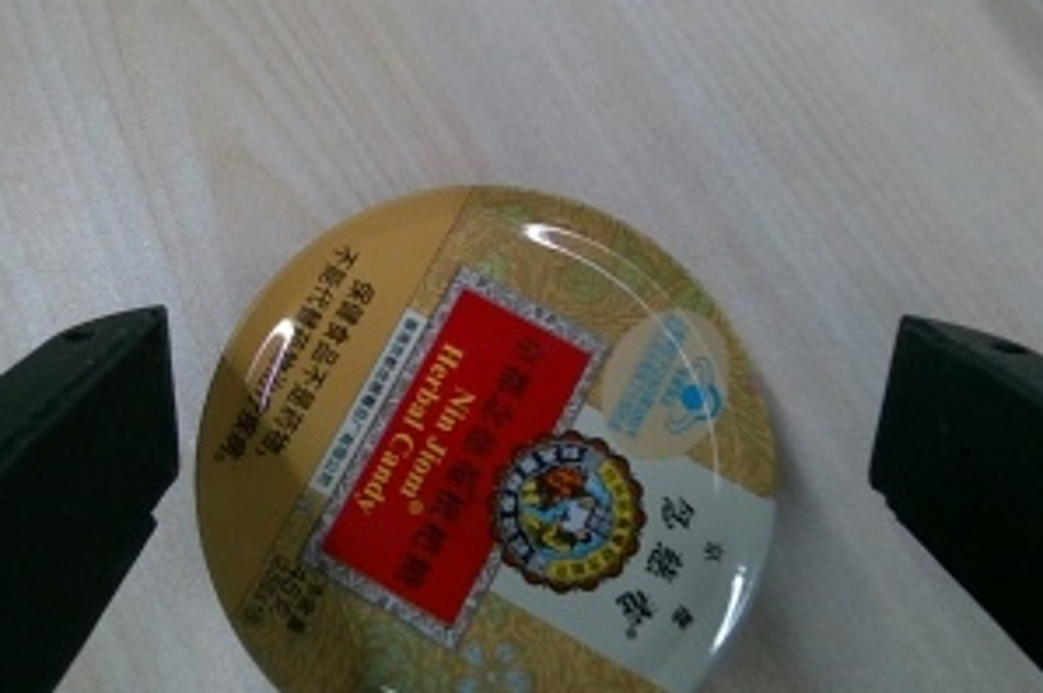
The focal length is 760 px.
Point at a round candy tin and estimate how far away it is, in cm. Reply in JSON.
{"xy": [488, 446], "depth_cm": 9.2}
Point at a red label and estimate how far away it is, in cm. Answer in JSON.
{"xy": [491, 390], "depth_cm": 9.3}
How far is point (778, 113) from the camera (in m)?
0.12
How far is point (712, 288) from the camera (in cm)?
11.8
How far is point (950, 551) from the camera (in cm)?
7.8
